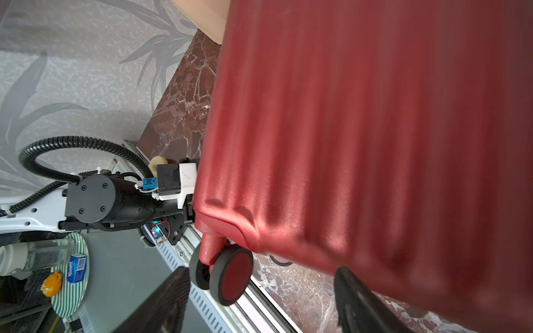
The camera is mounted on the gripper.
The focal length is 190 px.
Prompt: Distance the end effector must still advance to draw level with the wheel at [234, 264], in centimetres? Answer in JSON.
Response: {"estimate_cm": 6.4}

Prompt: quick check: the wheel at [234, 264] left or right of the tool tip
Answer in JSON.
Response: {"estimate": "left"}

